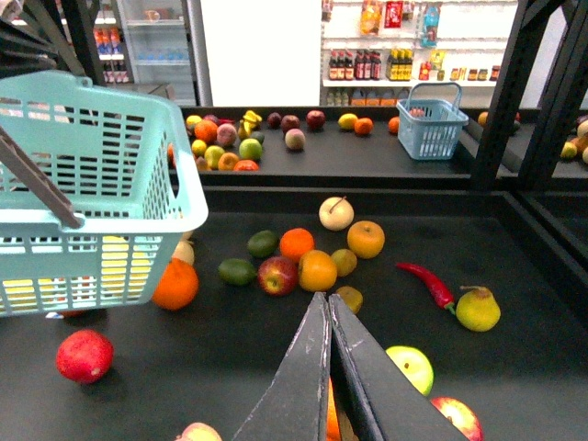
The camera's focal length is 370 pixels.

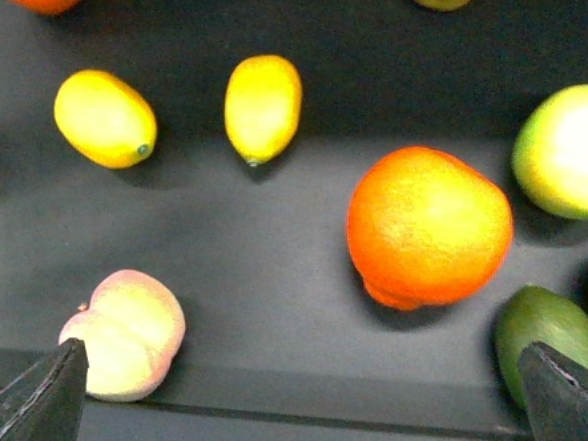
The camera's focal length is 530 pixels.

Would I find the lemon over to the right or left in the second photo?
Left
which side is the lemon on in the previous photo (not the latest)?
Right
